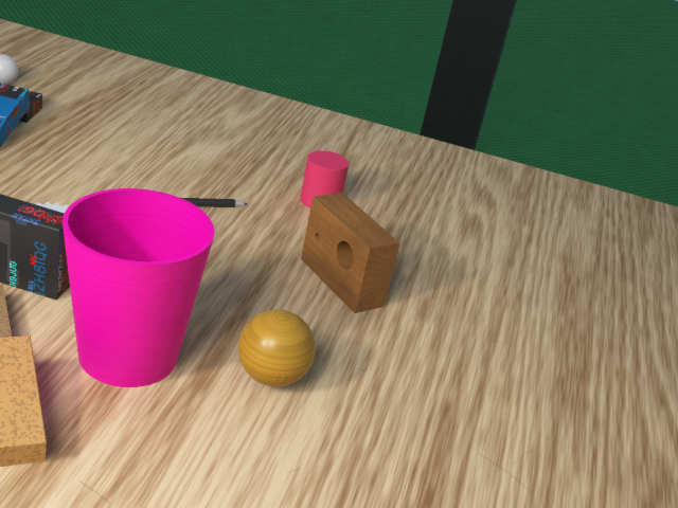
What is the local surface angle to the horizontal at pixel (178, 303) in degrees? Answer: 82
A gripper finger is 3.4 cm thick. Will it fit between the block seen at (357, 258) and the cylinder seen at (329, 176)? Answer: Yes.
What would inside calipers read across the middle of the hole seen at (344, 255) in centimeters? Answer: 2.2
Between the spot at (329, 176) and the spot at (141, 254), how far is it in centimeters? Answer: 24.3
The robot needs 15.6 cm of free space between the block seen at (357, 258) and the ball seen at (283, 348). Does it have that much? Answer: No.
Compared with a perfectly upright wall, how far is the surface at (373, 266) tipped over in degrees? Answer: 0
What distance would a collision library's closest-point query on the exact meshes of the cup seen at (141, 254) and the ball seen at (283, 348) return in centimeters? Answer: 3.4
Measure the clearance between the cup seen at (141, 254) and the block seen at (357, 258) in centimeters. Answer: 13.6
